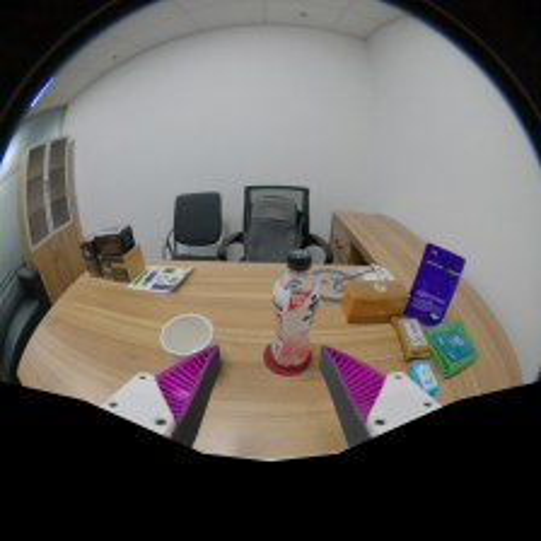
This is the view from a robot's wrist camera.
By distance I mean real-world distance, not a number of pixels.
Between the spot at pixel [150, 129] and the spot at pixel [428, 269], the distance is 211.1 centimetres.
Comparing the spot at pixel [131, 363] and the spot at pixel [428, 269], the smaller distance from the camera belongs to the spot at pixel [131, 363].
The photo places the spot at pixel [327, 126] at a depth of 133.6 centimetres.
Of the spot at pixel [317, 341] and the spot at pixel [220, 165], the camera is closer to the spot at pixel [317, 341].
